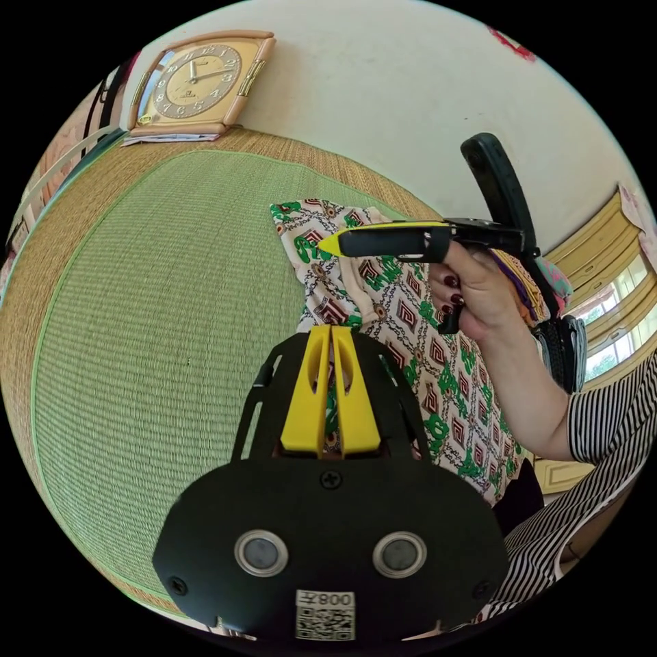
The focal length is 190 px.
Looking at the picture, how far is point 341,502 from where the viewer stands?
0.135 ft

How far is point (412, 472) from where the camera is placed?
1.86 inches

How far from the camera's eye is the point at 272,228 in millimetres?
219

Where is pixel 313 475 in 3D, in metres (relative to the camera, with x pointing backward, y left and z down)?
(-0.048, 0.005, 0.041)

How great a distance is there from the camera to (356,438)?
2.54 inches

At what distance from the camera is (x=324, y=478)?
0.05 meters

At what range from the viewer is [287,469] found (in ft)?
0.16

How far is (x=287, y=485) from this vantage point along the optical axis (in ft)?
0.15

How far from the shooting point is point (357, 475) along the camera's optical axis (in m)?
0.05

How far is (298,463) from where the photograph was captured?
0.05 metres
